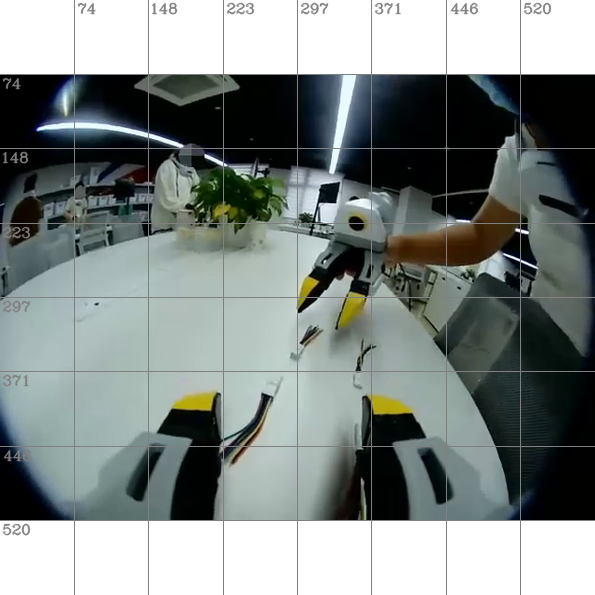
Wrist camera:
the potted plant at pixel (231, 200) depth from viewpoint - 57.2 cm
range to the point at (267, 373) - 18.2 cm
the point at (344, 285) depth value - 49.2 cm
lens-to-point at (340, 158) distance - 372.0 cm
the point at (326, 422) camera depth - 13.8 cm
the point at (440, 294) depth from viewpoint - 218.8 cm
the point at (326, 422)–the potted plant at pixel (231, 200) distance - 67.0 cm
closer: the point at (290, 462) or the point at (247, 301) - The point at (290, 462)
